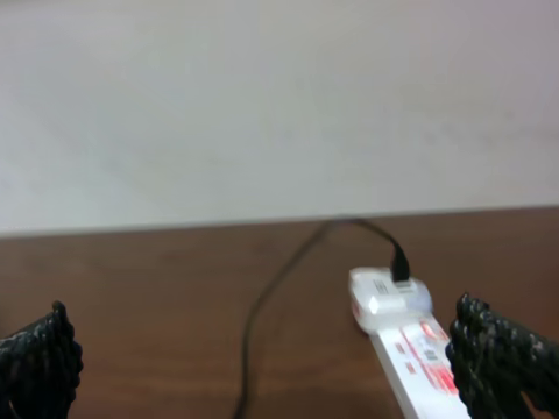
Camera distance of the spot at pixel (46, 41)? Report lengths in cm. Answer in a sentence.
The spot at pixel (46, 41) has a depth from the camera of 52.0cm.
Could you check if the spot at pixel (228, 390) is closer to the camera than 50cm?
yes
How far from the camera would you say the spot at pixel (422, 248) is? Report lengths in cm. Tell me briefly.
The spot at pixel (422, 248) sits 55.5cm from the camera.
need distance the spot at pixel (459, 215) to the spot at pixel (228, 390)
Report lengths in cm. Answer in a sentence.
Measured in 3D, the distance from the spot at pixel (459, 215) to the spot at pixel (228, 390) is 49.6cm.
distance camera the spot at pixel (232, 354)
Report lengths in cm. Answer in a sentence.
The distance from the camera to the spot at pixel (232, 354) is 37.1cm.
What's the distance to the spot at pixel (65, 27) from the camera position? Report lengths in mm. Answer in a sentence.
The spot at pixel (65, 27) appears at a camera distance of 515mm.
